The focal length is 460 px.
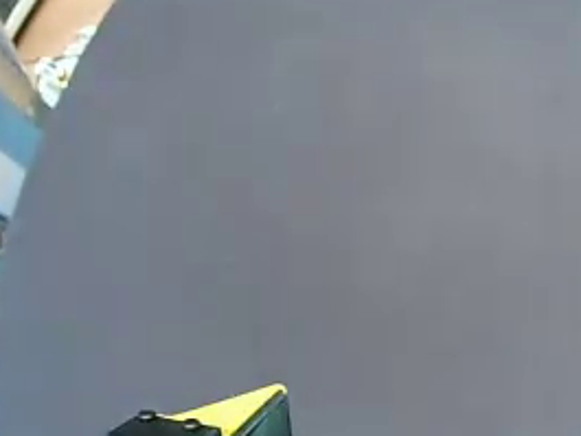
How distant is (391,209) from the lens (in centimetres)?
35.3

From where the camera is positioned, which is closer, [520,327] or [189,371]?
[520,327]

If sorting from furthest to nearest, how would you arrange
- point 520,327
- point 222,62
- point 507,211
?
point 222,62 > point 507,211 > point 520,327

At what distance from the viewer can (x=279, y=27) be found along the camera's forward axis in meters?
0.432

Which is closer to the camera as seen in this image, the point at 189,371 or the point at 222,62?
the point at 189,371

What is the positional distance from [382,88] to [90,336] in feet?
1.091

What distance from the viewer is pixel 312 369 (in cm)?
32.7

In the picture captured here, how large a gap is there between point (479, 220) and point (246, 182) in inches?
7.50

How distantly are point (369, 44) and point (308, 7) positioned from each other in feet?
0.271

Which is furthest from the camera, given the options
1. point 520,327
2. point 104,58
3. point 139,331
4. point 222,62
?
point 104,58

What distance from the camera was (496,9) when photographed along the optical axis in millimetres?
400

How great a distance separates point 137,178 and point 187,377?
0.176 meters

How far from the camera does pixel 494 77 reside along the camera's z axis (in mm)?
375

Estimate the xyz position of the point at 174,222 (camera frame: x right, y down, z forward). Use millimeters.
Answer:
(-100, 3, 384)

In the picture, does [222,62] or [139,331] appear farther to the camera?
[222,62]

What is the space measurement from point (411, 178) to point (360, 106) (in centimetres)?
8.0

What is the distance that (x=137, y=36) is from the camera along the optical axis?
465 mm

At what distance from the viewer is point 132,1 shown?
0.489m

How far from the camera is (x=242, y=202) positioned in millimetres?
378

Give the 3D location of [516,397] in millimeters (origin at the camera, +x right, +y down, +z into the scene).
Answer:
(157, 135, 290)

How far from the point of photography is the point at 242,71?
0.421m

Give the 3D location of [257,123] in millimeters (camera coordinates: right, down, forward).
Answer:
(-31, -80, 399)

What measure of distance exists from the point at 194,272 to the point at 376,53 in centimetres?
24.8
